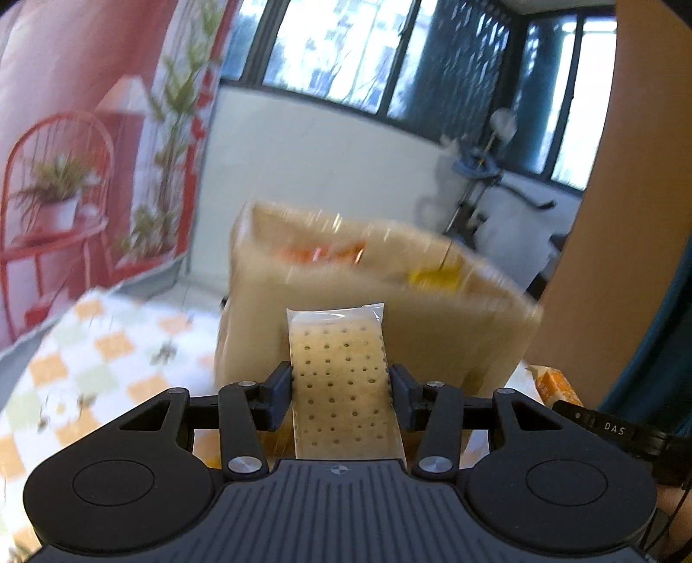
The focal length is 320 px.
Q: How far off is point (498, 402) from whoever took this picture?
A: 0.085 metres
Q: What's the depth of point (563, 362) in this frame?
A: 0.608 metres
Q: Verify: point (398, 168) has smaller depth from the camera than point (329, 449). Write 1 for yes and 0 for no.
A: 0
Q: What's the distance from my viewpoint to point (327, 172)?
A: 1.596 metres
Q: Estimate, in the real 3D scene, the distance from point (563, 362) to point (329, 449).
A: 0.714 metres
